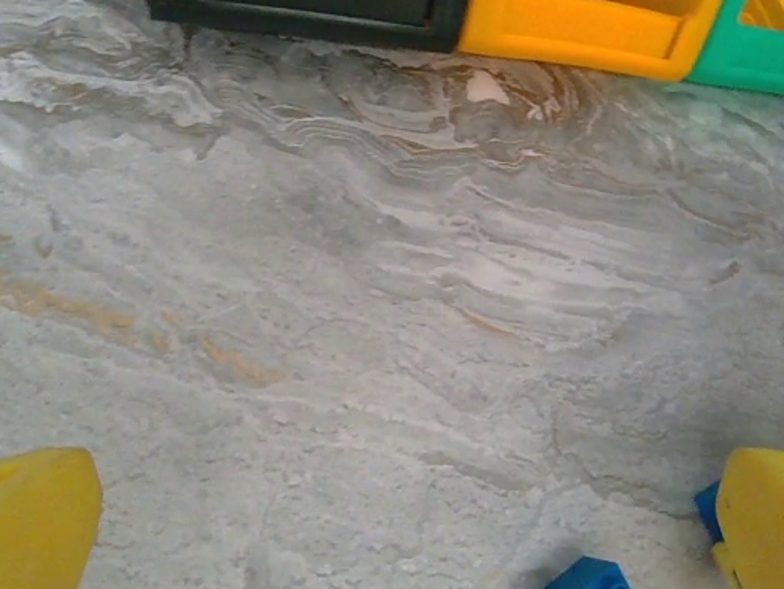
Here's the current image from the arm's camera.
The bins seen at (599,27) is to the right of the end effector, true? Yes or no?
Answer:
Yes
The bins seen at (599,27): how far in front of the fingers, along the direction the hand points?
Answer:
22.0 cm
Teleop check: in the wrist view, should I jog up or down to line up with the bins seen at (599,27), and how far?
Answer:
Up by 4.2 cm
